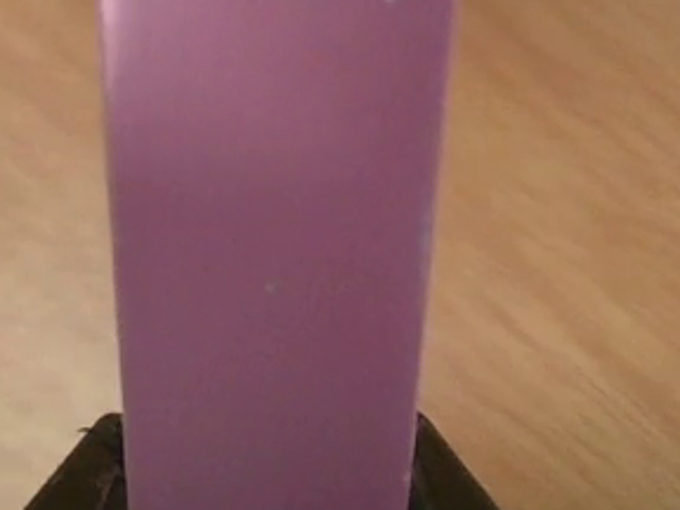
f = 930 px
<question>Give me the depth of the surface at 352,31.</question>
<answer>0.052 metres</answer>
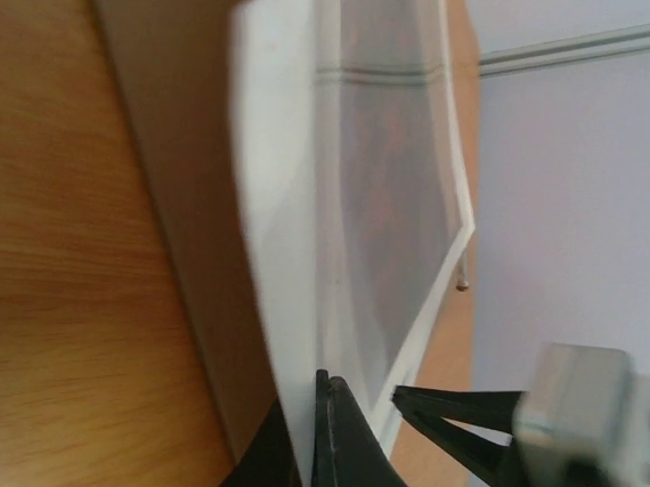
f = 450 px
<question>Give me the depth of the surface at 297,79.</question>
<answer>0.196 metres</answer>
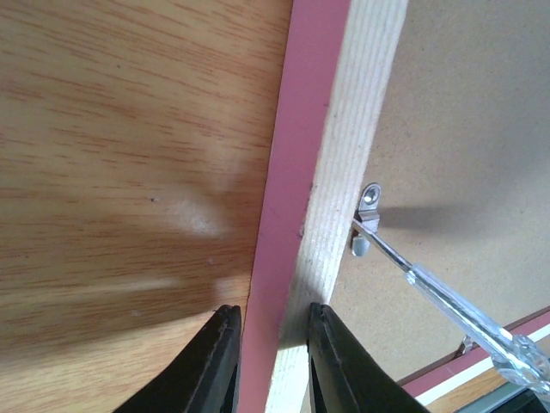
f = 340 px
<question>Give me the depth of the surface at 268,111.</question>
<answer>0.083 metres</answer>
